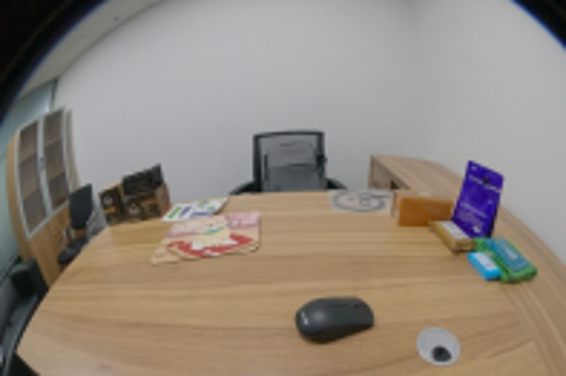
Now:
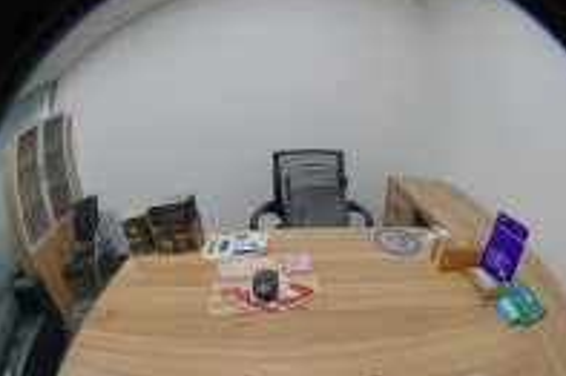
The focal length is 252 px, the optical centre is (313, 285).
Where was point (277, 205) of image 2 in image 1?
[256, 185]
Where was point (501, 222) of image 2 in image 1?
[471, 172]
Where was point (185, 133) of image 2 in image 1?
[174, 122]
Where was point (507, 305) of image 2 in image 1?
[482, 259]
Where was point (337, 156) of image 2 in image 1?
[317, 136]
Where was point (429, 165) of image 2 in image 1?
[417, 147]
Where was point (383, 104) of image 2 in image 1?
[367, 88]
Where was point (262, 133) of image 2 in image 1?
[247, 119]
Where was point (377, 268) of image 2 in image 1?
[328, 221]
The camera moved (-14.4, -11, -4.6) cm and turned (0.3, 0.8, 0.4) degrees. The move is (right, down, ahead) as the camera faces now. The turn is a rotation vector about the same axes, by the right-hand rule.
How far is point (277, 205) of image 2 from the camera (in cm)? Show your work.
In image 1: (256, 185)
Lens distortion: too large to triangulate
Estimated depth ≈ 142.4 cm
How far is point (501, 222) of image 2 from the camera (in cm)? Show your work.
In image 1: (471, 172)
Lens distortion: too large to triangulate
Estimated depth ≈ 55.3 cm
